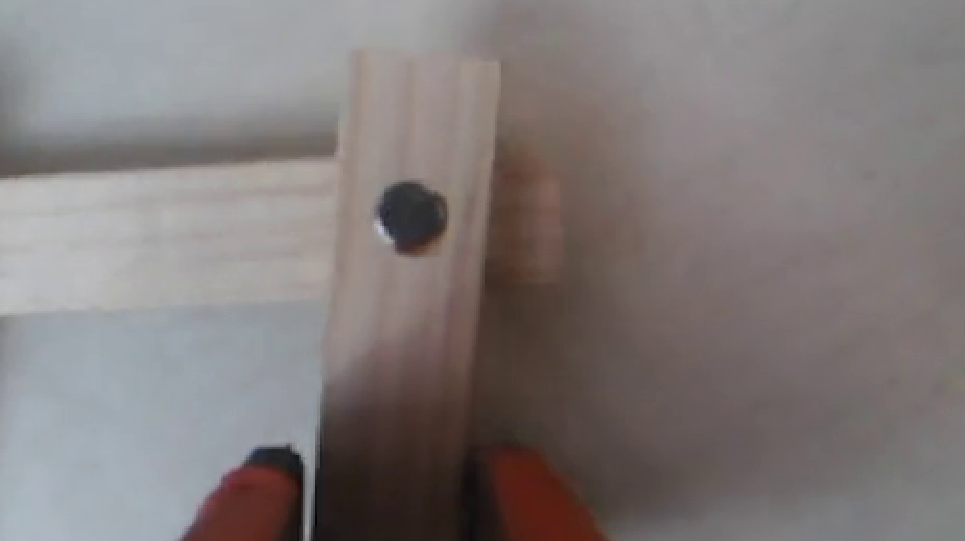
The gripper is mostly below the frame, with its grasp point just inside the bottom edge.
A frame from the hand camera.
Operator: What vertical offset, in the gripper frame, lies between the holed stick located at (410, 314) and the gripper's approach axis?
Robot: Up 2.7 centimeters
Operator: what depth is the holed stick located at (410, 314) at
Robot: Around 11.0 centimeters
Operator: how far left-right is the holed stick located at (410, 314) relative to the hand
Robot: Right 0.2 centimeters
